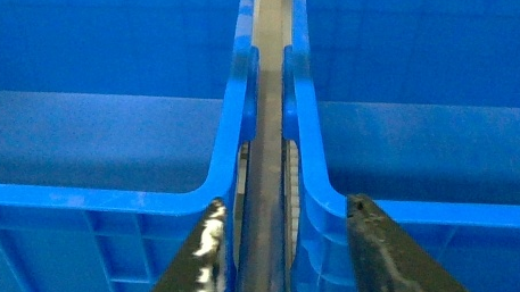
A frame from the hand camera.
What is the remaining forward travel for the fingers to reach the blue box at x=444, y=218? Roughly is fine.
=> About 0.10 meters.
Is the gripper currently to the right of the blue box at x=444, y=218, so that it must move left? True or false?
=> False.
